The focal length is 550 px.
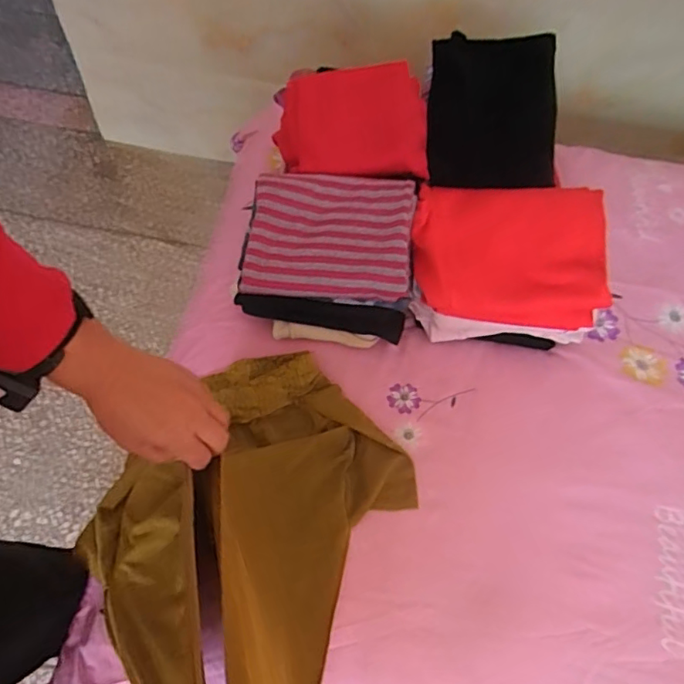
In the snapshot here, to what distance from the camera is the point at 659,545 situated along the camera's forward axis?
2.214ft

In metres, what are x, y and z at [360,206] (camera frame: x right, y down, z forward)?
(0.024, -0.176, 0.716)

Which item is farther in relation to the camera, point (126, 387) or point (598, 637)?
point (598, 637)

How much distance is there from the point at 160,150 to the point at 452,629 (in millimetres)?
1408

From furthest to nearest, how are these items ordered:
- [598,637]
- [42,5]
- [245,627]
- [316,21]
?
[42,5], [316,21], [598,637], [245,627]

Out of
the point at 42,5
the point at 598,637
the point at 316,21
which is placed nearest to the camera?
the point at 598,637

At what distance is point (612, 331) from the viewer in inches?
31.95

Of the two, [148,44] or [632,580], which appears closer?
[632,580]

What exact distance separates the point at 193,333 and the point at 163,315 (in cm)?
60.3

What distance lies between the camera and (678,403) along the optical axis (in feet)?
2.506

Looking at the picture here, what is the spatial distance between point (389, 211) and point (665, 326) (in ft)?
1.502

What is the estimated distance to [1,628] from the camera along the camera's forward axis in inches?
21.75

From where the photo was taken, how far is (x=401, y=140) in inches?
28.84

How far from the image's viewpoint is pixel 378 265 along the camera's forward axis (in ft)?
2.216

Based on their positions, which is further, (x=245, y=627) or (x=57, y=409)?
(x=57, y=409)

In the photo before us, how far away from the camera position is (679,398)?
769mm

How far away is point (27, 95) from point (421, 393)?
4.960ft

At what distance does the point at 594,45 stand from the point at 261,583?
1.205 m

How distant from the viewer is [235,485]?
637 millimetres

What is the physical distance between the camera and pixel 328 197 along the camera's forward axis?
72.4 cm

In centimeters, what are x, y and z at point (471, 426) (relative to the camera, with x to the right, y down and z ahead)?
(17.5, 11.4, 74.5)

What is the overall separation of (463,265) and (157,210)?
105.2cm

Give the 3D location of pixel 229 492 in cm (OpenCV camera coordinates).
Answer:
(-12.9, 17.2, 63.3)
